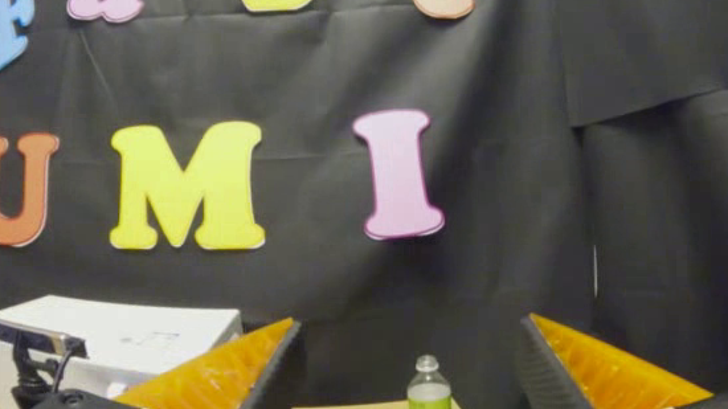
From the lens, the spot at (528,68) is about 90.5 centimetres away.
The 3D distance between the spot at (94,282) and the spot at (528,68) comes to 114.5 centimetres.
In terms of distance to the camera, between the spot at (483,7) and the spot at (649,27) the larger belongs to the spot at (483,7).
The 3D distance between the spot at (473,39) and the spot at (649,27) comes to 40.9 centimetres.
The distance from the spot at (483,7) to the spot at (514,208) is 55.7 centimetres.
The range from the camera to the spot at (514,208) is 90.4 centimetres.
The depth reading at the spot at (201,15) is 83.7 centimetres.
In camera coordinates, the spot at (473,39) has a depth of 88.7 centimetres.
